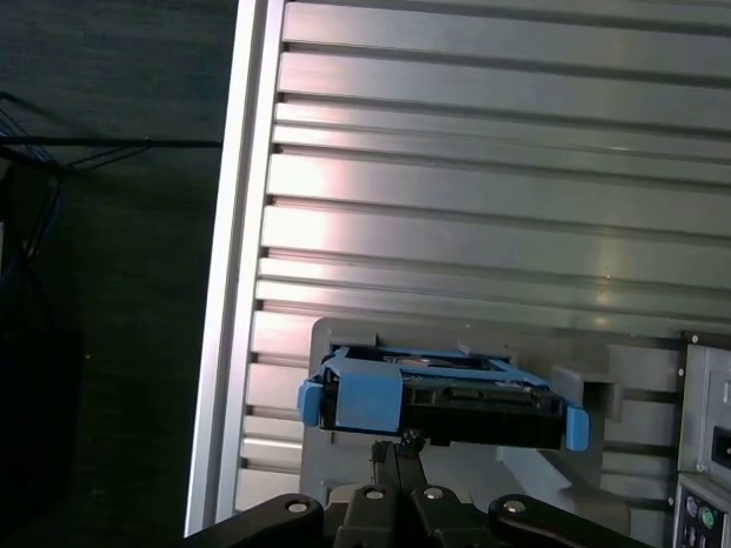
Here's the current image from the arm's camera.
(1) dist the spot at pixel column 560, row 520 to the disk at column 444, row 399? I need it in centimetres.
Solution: 9.0 centimetres
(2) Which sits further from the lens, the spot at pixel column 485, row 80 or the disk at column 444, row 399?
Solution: the spot at pixel column 485, row 80
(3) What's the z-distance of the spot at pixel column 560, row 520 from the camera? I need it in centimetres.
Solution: 10.4 centimetres
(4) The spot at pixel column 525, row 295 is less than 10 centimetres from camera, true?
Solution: no
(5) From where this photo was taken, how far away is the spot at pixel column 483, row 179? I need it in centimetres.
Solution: 34.9 centimetres
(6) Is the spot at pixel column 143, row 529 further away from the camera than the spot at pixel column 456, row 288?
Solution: yes
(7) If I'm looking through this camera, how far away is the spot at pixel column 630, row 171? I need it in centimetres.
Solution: 34.5 centimetres
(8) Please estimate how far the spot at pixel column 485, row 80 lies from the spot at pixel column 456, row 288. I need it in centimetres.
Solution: 15.9 centimetres
